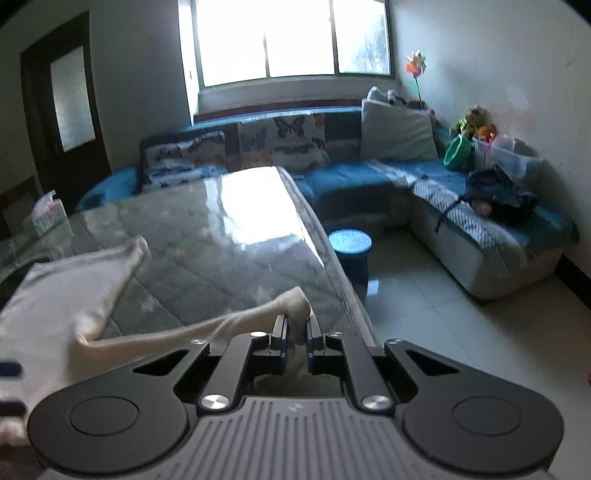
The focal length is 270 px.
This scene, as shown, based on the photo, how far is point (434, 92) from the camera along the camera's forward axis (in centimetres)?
189.5

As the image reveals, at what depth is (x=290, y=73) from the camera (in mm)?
2340

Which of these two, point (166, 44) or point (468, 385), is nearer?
point (468, 385)

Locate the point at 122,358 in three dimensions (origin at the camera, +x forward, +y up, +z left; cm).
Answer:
(19.3, -9.0, 15.2)

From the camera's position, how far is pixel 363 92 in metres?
2.40

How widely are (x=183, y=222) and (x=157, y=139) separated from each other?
1.75 meters

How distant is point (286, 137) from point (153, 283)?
170.1 centimetres

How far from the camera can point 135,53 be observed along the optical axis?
54.57 inches

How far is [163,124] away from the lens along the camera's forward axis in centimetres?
176.9

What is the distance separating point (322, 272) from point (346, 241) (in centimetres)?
93.1

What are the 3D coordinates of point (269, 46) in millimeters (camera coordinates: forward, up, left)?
(2148, 2097, 263)

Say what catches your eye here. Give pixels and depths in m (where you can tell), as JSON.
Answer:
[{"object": "bright window", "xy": [292, 37]}, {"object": "blue sofa", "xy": [385, 180], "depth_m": 1.480}]

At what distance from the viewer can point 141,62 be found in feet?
4.75

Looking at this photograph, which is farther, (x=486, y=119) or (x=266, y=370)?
(x=486, y=119)

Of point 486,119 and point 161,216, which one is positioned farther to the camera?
point 486,119

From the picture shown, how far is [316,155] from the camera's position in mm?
1797

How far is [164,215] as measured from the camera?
47.2cm

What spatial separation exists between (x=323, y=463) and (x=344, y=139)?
210.5 centimetres
